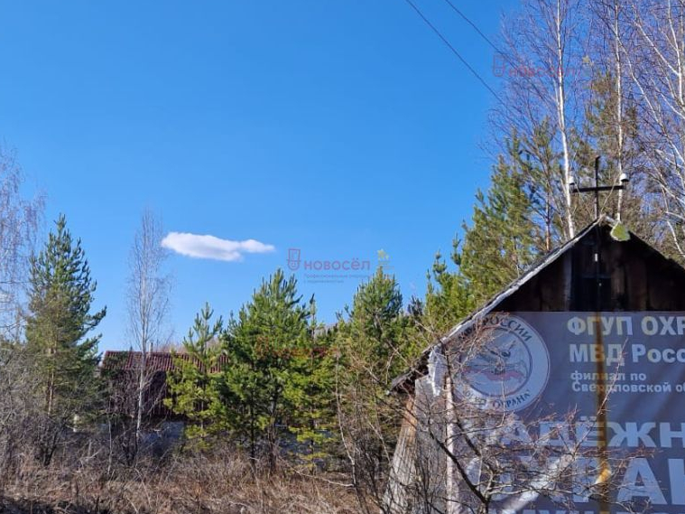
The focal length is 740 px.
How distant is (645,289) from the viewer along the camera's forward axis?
10426 mm

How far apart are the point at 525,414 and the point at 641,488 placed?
159cm

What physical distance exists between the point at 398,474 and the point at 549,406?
115 inches

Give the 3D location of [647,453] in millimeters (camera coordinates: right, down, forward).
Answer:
(3720, 2462, 9790)

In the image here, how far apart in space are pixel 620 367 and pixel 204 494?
347 inches

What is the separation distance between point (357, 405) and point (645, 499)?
4.78 meters

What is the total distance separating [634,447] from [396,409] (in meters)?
4.00

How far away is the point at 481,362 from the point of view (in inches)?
393

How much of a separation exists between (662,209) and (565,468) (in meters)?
11.3

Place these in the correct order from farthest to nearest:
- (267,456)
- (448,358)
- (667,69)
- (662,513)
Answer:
(267,456) > (667,69) > (662,513) > (448,358)

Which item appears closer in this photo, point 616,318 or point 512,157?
point 616,318

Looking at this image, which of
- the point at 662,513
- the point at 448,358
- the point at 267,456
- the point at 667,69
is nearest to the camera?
the point at 448,358

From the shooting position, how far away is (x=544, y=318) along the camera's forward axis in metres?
10.2

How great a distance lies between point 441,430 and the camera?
779 cm

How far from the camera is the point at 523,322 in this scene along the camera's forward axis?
1022cm

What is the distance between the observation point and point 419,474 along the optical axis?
7060mm

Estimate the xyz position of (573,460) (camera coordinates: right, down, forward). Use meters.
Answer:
(2.34, 2.11, 8.00)

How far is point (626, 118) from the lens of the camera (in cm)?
1765

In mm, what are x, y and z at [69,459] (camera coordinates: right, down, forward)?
(-5771, 4301, 14804)

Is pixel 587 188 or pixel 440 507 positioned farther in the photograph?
pixel 587 188

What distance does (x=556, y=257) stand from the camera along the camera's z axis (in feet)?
33.8

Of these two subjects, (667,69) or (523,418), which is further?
(667,69)

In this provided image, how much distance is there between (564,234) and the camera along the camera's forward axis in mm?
21992
